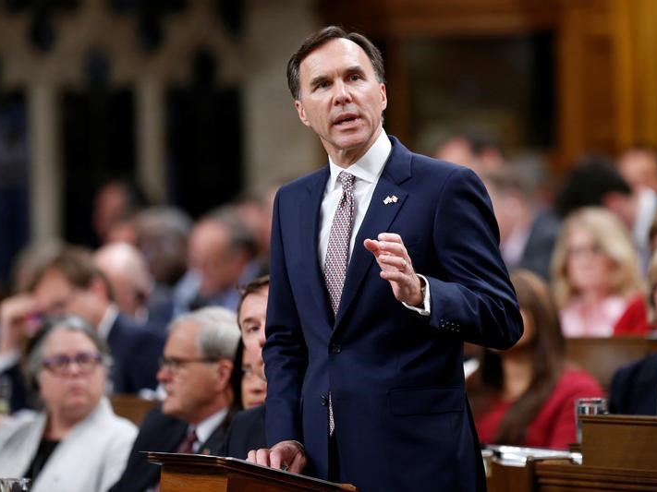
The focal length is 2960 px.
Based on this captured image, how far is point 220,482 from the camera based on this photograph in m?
6.18

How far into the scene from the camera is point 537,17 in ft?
84.8

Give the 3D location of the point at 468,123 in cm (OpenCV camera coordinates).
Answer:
(127, -112, 2689)

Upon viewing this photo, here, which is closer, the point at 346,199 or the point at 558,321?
the point at 346,199

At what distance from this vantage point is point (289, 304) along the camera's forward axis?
7137mm

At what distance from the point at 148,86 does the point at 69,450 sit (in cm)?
1578

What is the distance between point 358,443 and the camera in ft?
22.0

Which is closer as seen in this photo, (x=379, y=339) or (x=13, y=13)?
(x=379, y=339)

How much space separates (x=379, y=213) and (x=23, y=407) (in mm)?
9175

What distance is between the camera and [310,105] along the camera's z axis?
6914 mm

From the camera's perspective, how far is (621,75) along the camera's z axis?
25.6m

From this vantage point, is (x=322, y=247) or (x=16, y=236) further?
(x=16, y=236)

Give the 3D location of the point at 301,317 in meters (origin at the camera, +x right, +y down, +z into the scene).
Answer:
(-0.06, 0.17, 6.98)

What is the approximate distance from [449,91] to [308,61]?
2004 centimetres

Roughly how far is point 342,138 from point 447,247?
1.25 ft

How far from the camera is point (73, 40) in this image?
26.6 meters

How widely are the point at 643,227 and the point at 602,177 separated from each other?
70cm

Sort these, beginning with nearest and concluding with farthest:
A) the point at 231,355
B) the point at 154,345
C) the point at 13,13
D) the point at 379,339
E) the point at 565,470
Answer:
the point at 379,339, the point at 565,470, the point at 231,355, the point at 154,345, the point at 13,13

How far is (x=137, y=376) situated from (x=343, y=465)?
7773 millimetres

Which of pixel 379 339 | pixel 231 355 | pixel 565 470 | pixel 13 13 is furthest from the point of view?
pixel 13 13

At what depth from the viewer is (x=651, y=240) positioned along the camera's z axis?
14259 millimetres

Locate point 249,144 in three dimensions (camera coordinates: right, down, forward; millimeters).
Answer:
(-717, -917, 26738)

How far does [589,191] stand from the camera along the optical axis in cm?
1809
